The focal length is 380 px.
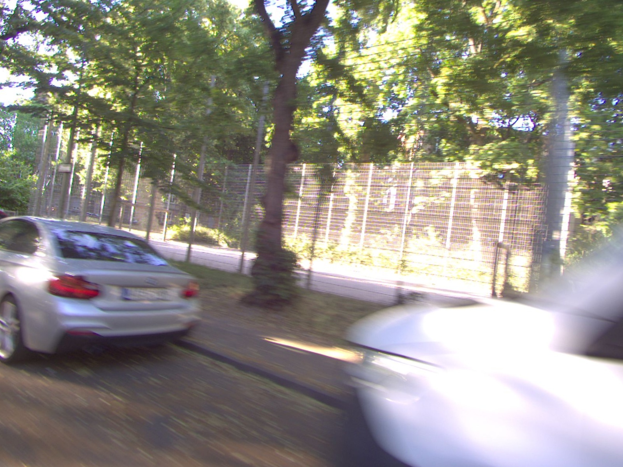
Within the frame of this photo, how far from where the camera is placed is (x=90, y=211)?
17359 millimetres

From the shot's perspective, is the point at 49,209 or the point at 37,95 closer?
the point at 37,95

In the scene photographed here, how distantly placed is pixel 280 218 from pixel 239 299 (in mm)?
1836

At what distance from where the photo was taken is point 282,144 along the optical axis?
719cm

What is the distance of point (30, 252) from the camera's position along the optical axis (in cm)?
417

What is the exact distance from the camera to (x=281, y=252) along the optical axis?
7.57 metres

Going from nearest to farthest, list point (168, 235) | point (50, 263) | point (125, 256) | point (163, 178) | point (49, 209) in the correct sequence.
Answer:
point (50, 263) < point (125, 256) < point (163, 178) < point (49, 209) < point (168, 235)

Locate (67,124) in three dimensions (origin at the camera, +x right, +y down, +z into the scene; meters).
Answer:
(-6.05, -2.60, 9.96)

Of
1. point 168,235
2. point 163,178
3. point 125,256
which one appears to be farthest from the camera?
point 168,235

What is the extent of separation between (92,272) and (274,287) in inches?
144

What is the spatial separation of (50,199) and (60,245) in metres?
19.0

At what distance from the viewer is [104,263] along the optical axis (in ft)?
13.5

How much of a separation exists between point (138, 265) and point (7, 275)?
1169mm

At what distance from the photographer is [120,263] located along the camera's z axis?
4215 millimetres

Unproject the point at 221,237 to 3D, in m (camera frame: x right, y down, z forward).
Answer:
(-6.83, 0.36, 29.64)

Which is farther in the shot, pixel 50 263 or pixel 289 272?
pixel 289 272

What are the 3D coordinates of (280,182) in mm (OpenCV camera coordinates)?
(-580, -926, 7371)

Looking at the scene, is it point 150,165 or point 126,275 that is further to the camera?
point 150,165

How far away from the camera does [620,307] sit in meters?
1.17

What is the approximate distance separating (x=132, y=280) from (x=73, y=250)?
0.73 m

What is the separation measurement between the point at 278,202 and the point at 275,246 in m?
0.81

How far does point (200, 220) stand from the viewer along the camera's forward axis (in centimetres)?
1297

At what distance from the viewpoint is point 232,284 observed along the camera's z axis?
9256mm
